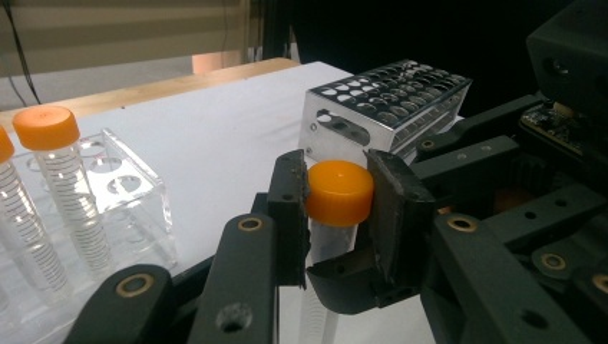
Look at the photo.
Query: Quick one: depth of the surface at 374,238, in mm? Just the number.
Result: 94
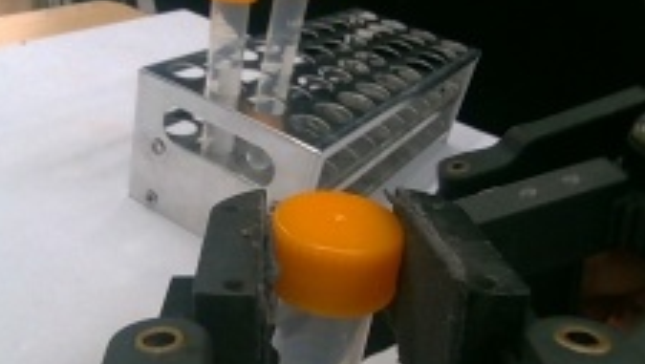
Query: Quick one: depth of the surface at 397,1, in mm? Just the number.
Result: 1137
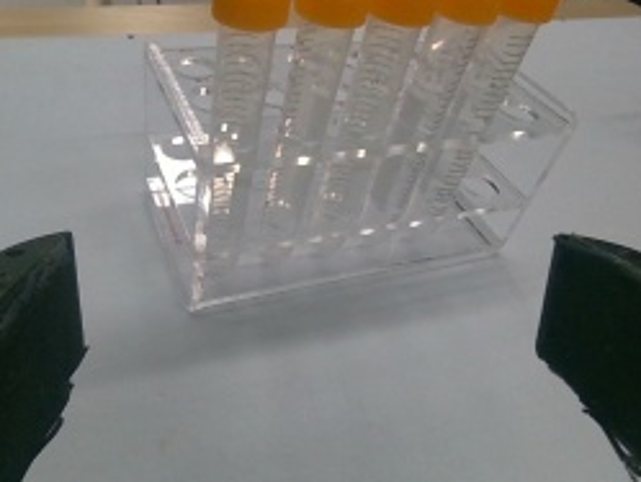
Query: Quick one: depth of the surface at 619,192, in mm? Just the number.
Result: 344
